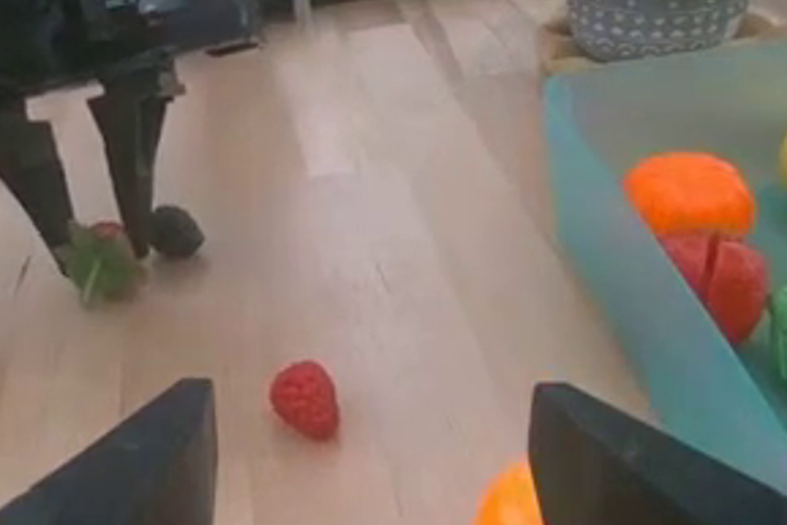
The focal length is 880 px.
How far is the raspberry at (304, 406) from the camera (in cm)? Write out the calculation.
Real size ≈ 2.8 cm
Edges: (294, 363), (313, 439)
Size in the image = √((313 − 294)² + (439 − 363)²) = 78 px
Distance = focal length × real size / size in the image = 880 × 2.8 / 78 = 31.6 cm
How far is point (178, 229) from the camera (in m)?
0.408
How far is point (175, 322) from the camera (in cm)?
38.1
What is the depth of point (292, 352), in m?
0.355
